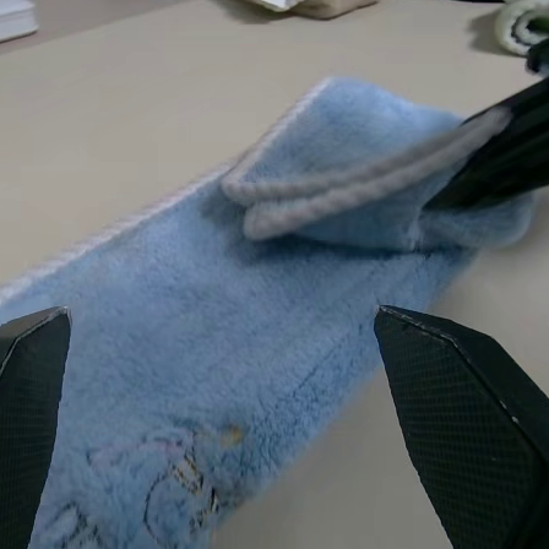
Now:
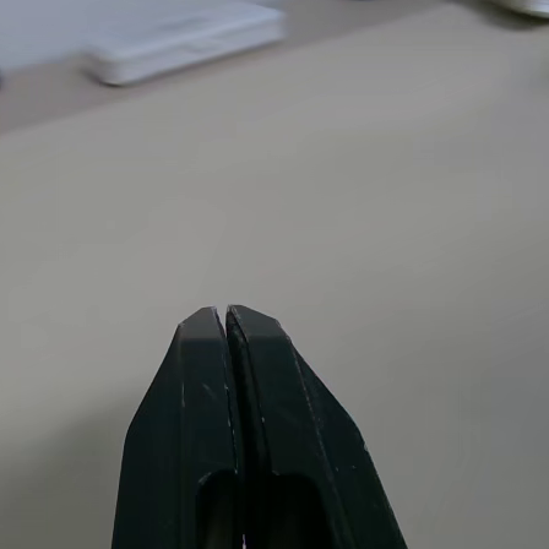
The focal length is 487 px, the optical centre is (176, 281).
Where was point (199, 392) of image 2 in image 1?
on the gripper
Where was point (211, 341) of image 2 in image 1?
on the gripper
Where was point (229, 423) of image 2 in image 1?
on the gripper
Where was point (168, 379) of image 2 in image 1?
on the gripper
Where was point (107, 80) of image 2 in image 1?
out of view
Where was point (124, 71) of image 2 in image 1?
out of view
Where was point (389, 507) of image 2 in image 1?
on the gripper
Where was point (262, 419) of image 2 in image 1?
on the gripper
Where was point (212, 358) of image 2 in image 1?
on the gripper
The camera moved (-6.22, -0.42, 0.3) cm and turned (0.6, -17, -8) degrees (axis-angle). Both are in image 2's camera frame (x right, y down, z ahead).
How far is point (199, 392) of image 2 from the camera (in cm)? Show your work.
In image 1: it moves with the camera, so can't triangulate
Depth ≈ 6.8 cm
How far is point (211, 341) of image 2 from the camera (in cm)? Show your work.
In image 1: it moves with the camera, so can't triangulate
Depth ≈ 7.9 cm
